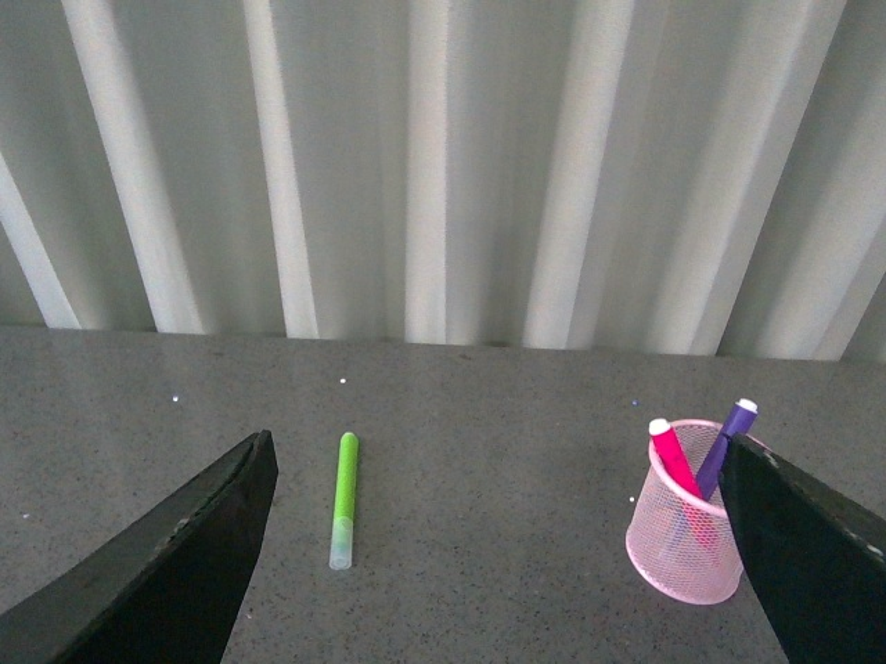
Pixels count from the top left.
the purple pen side relative to gripper (left/right): right
distance from fingertips to the green marker: 354 mm
remaining stroke from the fingertips to the purple pen: 213 mm
